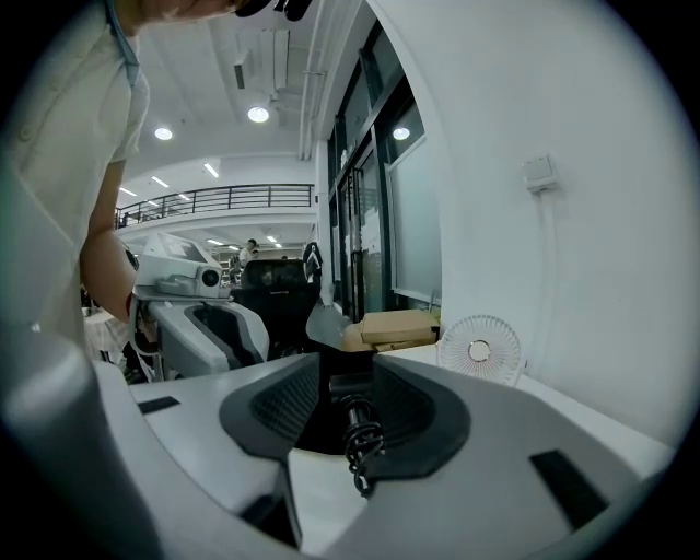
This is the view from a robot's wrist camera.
Q: farther from camera: pixel (240, 234) or the small white desk fan at (479, 351)?
A: pixel (240, 234)
Q: Distance from camera: which is greater, pixel (275, 264) or pixel (356, 181)?
A: pixel (356, 181)
Q: Of the two, pixel (316, 298) and pixel (345, 393), which is closest to the camera?
A: pixel (345, 393)
Q: Find the depth of pixel (283, 183). Say it as you would aloud.
A: four hundred fifty-two centimetres
